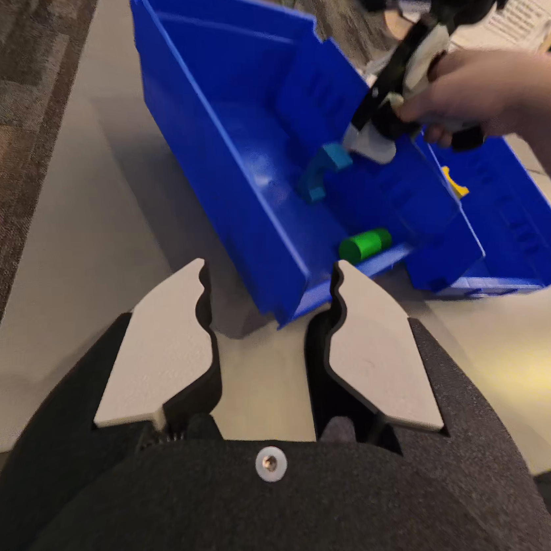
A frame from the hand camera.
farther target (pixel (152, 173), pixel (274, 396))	pixel (152, 173)
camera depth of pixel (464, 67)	8.6 inches
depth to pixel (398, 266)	14.7 inches
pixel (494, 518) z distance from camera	1.8 inches
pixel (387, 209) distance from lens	12.3 inches
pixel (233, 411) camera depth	8.8 inches
